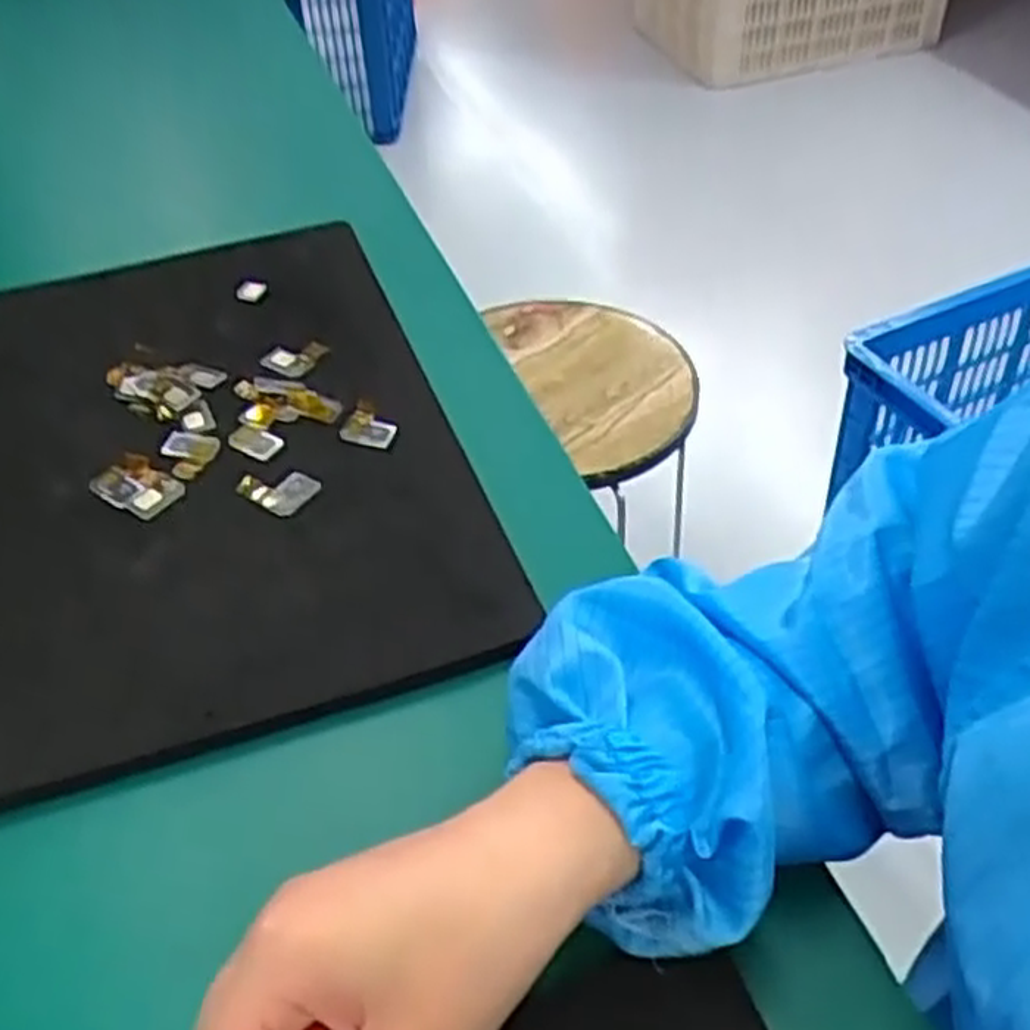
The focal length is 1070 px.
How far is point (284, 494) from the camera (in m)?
0.506
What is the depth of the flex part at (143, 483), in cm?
50.6
